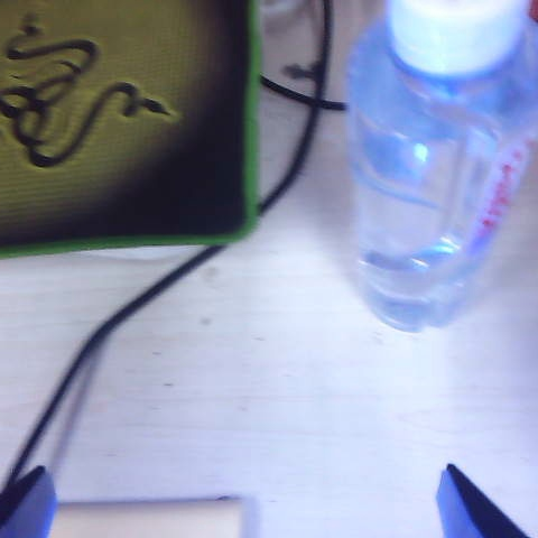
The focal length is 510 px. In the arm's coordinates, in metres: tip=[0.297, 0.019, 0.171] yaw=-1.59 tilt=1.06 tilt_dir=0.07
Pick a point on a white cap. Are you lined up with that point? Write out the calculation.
White cap: at (455, 27)
Spot straight below the gripper: (329, 518)
Gap right in the picture ≈ 0.047 m
Gap up in the picture ≈ 0.088 m
Picture right, in the arm's axes = (cos(yaw), sin(yaw)) = (cos(-1.59), sin(-1.59)) = (-0.019, -1.000)
Picture up, in the arm's axes = (-sin(yaw), cos(yaw)) = (1.000, -0.019)
Move = gap right × picture right + gap up × picture up = 0.047 × (-0.019, -1.000) + 0.088 × (1.000, -0.019) = (0.087, -0.049) m
Goal = tip + move = (0.297, 0.019) + (0.087, -0.049) = (0.384, -0.030) m
Length of the move = √(0.087² + (-0.049)²) = 0.100 m
Lined up (within 0.02 m)? 0.100 ≥ 0.02, so no
